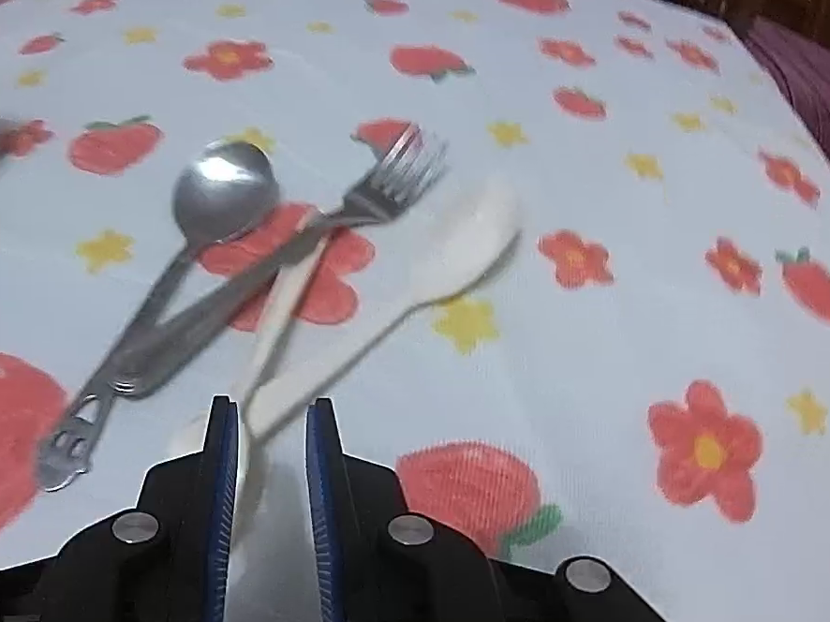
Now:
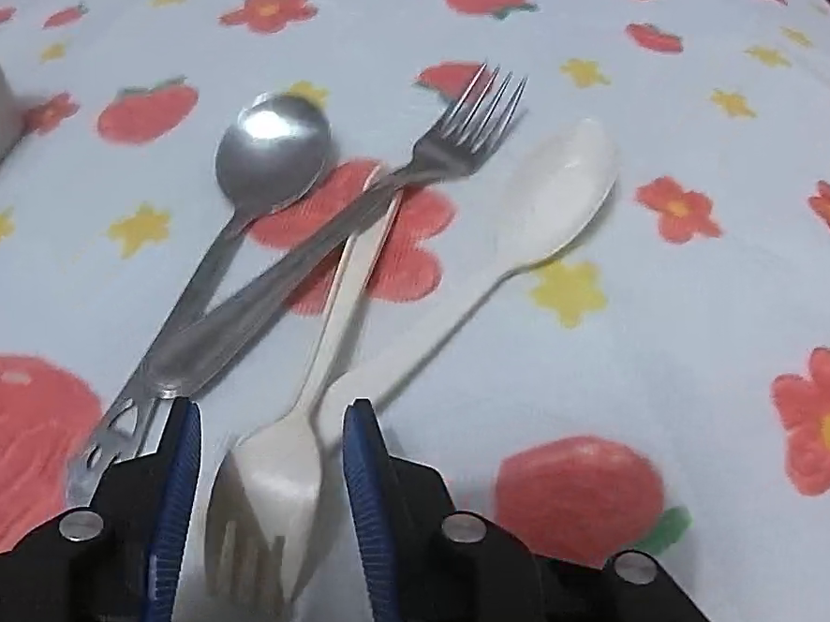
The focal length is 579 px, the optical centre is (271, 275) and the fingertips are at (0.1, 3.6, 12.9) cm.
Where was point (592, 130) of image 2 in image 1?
[501, 189]
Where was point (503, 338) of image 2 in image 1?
[407, 359]
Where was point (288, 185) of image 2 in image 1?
[233, 221]
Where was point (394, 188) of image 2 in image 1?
[324, 230]
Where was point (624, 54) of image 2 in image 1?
[548, 118]
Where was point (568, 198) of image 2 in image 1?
[473, 245]
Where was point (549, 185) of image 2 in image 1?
[458, 234]
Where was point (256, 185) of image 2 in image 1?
[206, 220]
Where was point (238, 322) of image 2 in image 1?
[186, 334]
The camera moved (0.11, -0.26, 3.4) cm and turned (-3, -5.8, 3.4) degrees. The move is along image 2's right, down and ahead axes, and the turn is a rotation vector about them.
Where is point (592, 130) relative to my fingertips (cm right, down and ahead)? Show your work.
Match in image 1: (501, 189)
Lens distortion: too large to triangulate
Estimated depth ≈ 17.3 cm
Right of the camera ≈ 11.1 cm
Down from the camera ≈ -5.0 cm
From the fingertips = (right, down, depth) − fingertips = (11.1, -5.0, 17.3) − (0.1, 3.6, 12.9) = (11.0, -8.6, 4.4) cm
Would the fingertips close on that exact spot? no
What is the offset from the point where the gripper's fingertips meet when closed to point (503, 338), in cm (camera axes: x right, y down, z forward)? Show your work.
Match in image 1: (407, 359)
Lens distortion: too large to triangulate
Estimated depth ≈ 15.6 cm
Right of the camera ≈ 6.7 cm
Down from the camera ≈ 1.8 cm
From the fingertips = (right, down, depth) − fingertips = (6.7, 1.8, 15.6) − (0.1, 3.6, 12.9) = (6.6, -1.8, 2.7) cm
Would the fingertips close on that exact spot? no
